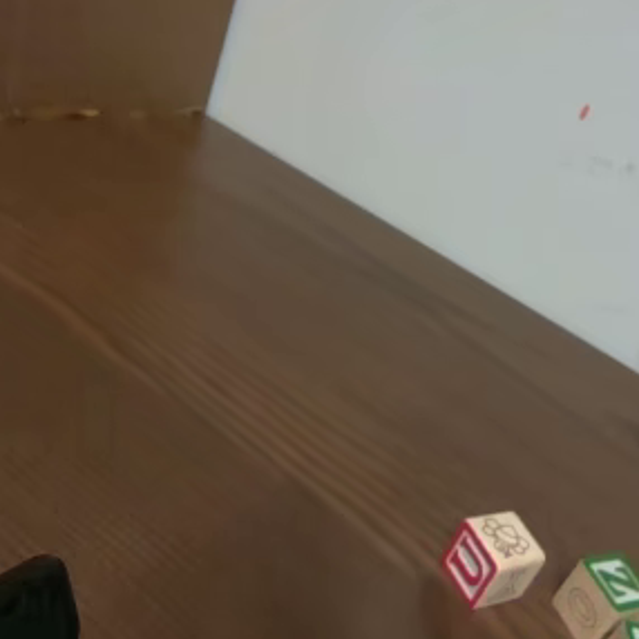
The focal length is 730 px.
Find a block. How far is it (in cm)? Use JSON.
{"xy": [492, 559], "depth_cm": 31.7}
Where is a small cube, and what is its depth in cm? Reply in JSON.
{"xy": [602, 597], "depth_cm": 32.7}
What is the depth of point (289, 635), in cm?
28.2
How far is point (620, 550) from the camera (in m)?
0.407
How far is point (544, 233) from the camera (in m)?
0.621
